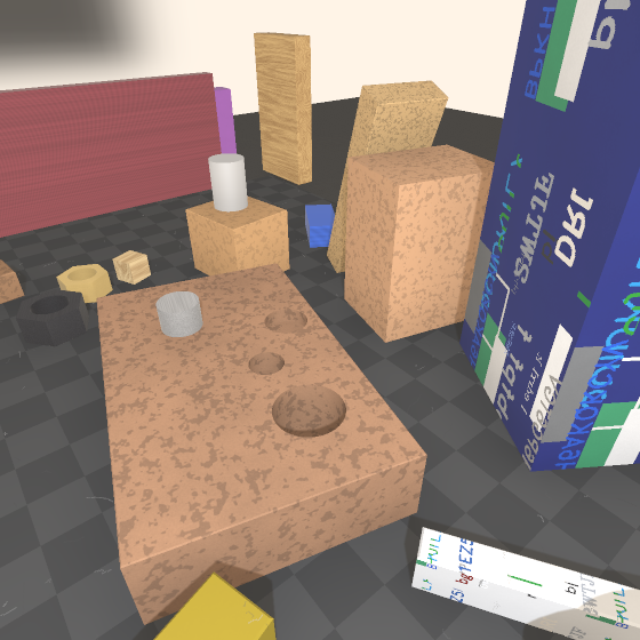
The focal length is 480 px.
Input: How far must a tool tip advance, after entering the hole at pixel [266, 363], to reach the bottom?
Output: 1.2 cm
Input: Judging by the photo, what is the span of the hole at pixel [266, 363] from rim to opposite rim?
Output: 1.8 cm
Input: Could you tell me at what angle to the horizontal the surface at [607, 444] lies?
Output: 90 deg
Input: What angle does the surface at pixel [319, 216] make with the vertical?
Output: 90 deg
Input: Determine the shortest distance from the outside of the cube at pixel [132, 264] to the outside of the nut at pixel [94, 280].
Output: 1.1 cm
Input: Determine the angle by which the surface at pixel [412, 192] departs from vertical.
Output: 0 deg
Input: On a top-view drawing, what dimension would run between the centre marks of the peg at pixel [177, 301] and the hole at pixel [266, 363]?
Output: 6.2 cm
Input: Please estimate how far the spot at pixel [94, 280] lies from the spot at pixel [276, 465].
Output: 24.7 cm
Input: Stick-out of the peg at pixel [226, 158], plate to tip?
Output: 3.8 cm
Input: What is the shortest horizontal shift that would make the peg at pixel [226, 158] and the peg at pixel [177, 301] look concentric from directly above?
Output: 15.4 cm
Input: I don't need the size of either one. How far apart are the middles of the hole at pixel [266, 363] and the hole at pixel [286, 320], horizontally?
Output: 4.0 cm
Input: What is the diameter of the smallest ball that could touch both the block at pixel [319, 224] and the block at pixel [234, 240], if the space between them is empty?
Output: 4.3 cm
